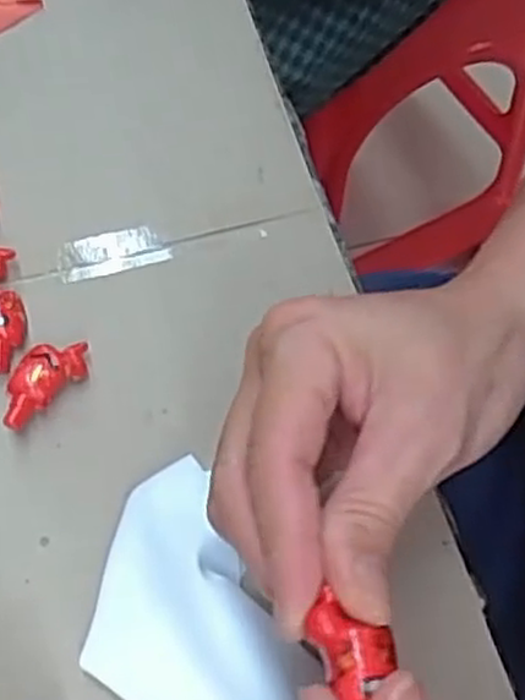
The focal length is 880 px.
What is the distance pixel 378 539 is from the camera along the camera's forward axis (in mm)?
222

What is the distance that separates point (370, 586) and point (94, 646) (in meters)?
0.107

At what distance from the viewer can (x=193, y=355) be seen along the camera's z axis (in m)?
0.324

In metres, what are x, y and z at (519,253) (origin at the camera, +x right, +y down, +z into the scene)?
(0.081, -0.031, 0.284)

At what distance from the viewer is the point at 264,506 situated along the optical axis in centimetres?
22.3

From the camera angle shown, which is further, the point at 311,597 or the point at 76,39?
the point at 76,39

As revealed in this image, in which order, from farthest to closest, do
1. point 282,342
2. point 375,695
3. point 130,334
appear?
1. point 130,334
2. point 282,342
3. point 375,695

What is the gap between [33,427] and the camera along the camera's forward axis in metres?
0.311

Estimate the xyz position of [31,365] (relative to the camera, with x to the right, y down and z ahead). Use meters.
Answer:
(-0.082, 0.005, 0.306)

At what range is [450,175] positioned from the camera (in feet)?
4.130

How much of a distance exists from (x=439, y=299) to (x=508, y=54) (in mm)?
631

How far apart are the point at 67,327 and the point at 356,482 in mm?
146

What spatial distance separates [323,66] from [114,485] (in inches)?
16.73

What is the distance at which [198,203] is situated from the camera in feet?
1.151

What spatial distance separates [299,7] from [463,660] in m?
0.458

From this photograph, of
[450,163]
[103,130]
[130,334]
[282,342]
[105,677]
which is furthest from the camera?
[450,163]

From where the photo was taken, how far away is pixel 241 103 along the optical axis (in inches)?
14.50

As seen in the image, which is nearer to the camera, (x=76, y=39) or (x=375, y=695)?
(x=375, y=695)

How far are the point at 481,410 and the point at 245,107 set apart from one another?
0.605 ft

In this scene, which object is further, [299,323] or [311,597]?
[299,323]

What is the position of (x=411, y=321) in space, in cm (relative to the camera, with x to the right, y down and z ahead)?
(4.0, -0.8, 24.3)

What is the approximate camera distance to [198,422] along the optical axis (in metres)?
0.312

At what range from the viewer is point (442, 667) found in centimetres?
28.9
